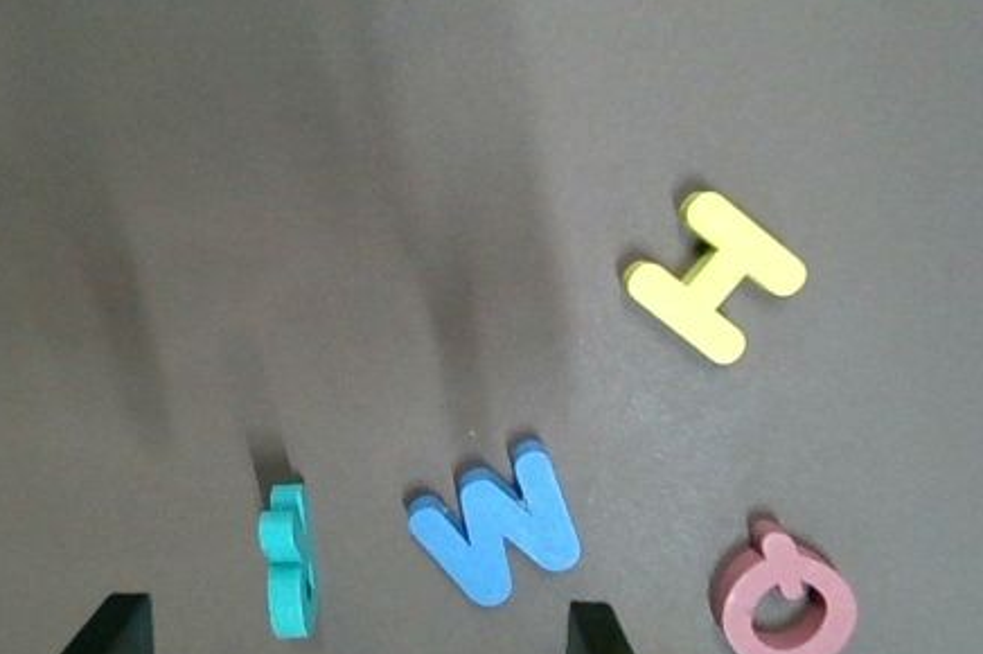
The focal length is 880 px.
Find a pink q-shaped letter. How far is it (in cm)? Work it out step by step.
Pixel: (776, 560)
Edges: (726, 567), (842, 650)
Span in the image = √((842 − 726)² + (650 − 567)²) = 143 px
True span ≈ 3.6 cm
Depth = focal length × true span / span in the image = 880 × 3.6 / 143 = 22.2 cm
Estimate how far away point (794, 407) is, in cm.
21.1
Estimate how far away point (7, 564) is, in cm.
22.8
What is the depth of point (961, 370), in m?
0.207
